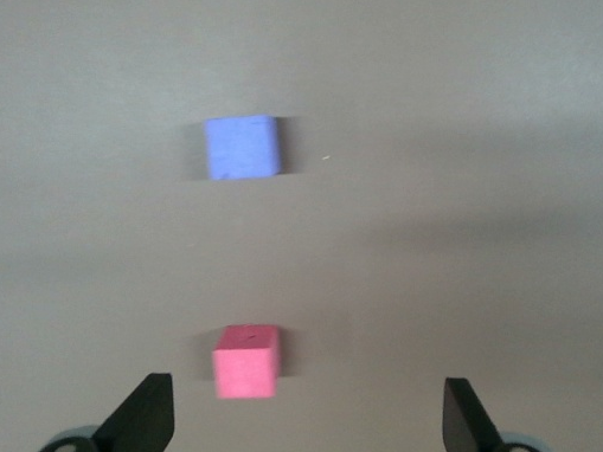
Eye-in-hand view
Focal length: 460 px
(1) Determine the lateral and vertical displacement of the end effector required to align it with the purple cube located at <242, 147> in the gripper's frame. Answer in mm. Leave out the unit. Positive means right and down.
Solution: (-82, -117)
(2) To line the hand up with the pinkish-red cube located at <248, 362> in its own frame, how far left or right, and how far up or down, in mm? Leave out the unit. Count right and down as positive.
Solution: (-87, 110)
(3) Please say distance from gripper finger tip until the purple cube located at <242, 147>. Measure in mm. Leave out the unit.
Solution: 322
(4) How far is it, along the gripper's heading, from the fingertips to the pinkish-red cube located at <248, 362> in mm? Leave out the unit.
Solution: 321
